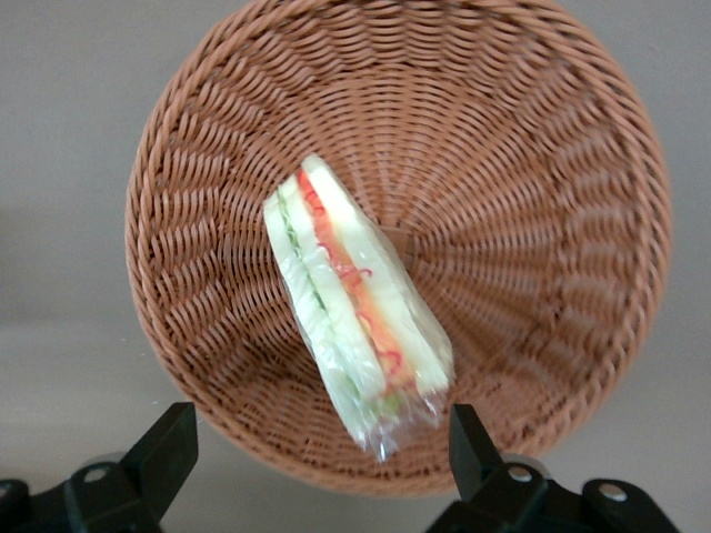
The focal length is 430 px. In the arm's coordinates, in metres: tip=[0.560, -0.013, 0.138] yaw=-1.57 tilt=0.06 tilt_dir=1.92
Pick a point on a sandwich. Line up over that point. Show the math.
Sandwich: at (356, 311)
Where the gripper would land: (336, 369)
Error right in the image ≈ 0.009 m
Error up in the image ≈ 0.027 m
Image right, in the arm's axes = (cos(yaw), sin(yaw)) = (cos(-1.57), sin(-1.57)) = (0.001, -1.000)
Image up, in the arm's axes = (-sin(yaw), cos(yaw)) = (1.000, 0.001)
Move = error right · image right + error up · image up = 0.009 · (0.001, -1.000) + 0.027 · (1.000, 0.001) = (0.027, -0.009) m
New position = tip + move = (0.560, -0.013) + (0.027, -0.009) = (0.587, -0.022) m
Length of the move = √(0.027² + (-0.009)²) = 0.028 m
Already lined up (within 0.02 m)? 0.028 ≥ 0.02, so no
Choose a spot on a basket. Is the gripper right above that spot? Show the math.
Basket: at (533, 167)
Where the gripper would land: (336, 369)
Error right in the image ≈ 0.112 m
Error up in the image ≈ 0.095 m
Image right, in the arm's axes = (cos(yaw), sin(yaw)) = (cos(-1.57), sin(-1.57)) = (0.001, -1.000)
Image up, in the arm's axes = (-sin(yaw), cos(yaw)) = (1.000, 0.001)
Move = error right · image right + error up · image up = 0.112 · (0.001, -1.000) + 0.095 · (1.000, 0.001) = (0.095, -0.112) m
New position = tip + move = (0.560, -0.013) + (0.095, -0.112) = (0.655, -0.125) m
Length of the move = √(0.095² + (-0.112)²) = 0.147 m
Lined up (within 0.02 m)? 0.147 ≥ 0.02, so no
